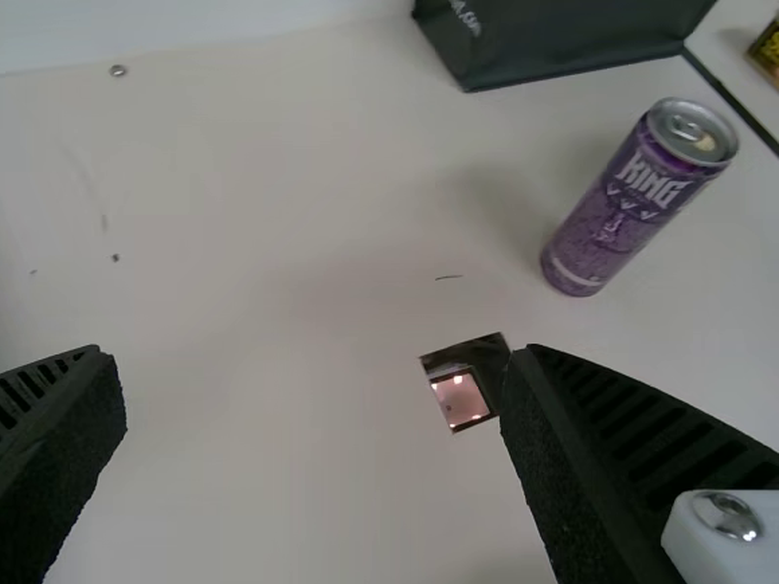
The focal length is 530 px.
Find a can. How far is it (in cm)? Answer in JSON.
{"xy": [638, 200], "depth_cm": 32.3}
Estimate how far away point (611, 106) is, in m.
0.536
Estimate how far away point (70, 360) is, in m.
0.107
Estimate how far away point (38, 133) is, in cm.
43.8
